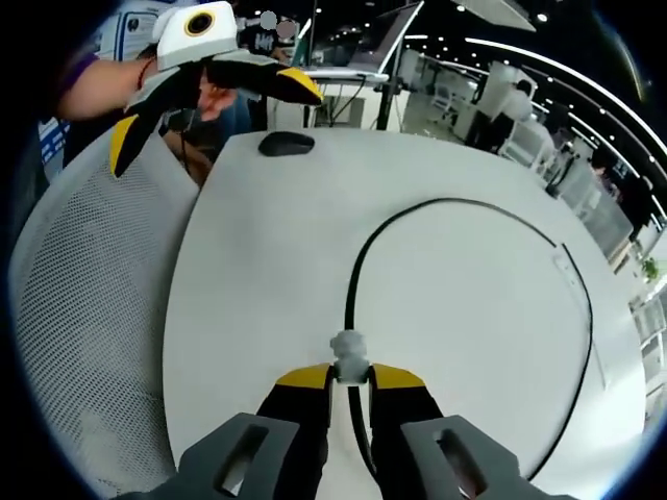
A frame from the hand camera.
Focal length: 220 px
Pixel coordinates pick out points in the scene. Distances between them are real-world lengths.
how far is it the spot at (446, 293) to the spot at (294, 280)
~5.9 inches
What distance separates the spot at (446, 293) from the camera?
~8.1 inches
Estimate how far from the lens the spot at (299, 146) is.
~13.3 inches
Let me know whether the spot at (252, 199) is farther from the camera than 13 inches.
no
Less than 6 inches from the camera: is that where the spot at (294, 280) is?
no
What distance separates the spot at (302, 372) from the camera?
~3.6 inches
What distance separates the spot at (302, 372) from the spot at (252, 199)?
~9.2 inches
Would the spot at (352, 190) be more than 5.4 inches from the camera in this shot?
yes
